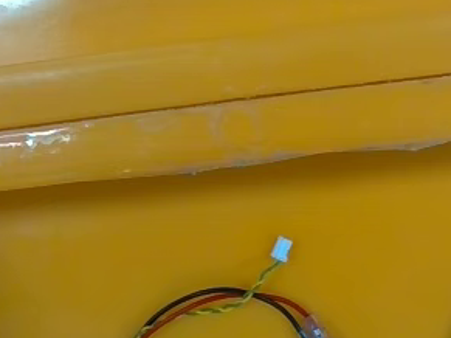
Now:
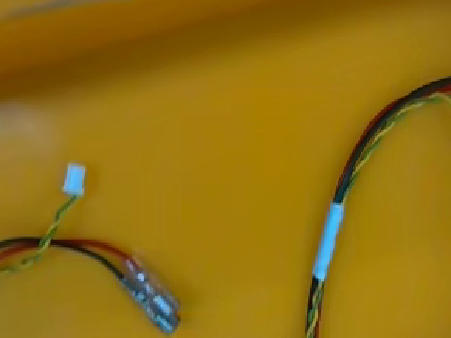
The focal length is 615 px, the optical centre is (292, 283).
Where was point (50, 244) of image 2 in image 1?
[252, 296]
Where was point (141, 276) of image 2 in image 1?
[317, 332]
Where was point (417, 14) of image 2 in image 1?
out of view
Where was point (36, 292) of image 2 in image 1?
[226, 331]
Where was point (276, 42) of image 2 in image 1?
out of view
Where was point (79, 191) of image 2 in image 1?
[284, 259]
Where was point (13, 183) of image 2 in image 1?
[230, 245]
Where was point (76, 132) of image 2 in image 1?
[290, 213]
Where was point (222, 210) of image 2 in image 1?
[390, 288]
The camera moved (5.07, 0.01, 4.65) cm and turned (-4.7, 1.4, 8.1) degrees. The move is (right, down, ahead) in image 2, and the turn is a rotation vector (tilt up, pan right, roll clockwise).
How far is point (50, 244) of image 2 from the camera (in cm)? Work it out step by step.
Match in image 1: (252, 296)
Lens distortion: small
With the camera's turn undone = (252, 296) rotated by (4.7, -1.4, -8.1) degrees = (236, 252)
Shift in x = 236 - 50 = 186 px
Pixels from centre = 236 - 292 = -56 px
Depth = (focal length * move right - pixels from centre * move ahead) / shift = (615 * 5.07 - (-56) * 4.65) / 186 = (3118.05 - (-260.4)) / 186 = 3378.45 / 186 = 18.2 cm
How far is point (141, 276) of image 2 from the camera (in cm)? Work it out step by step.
Match in image 1: (317, 332)
Lens distortion: small
With the camera's turn undone = (317, 332) rotated by (4.7, -1.4, -8.1) degrees = (305, 279)
Shift in x = 305 - 141 = 164 px
Pixels from centre = 305 - 292 = 13 px
Depth = (focal length * move right - pixels from centre * move ahead) / shift = (615 * 5.07 - 13 * 4.65) / 164 = (3118.05 - 60.45) / 164 = 3057.6 / 164 = 18.6 cm
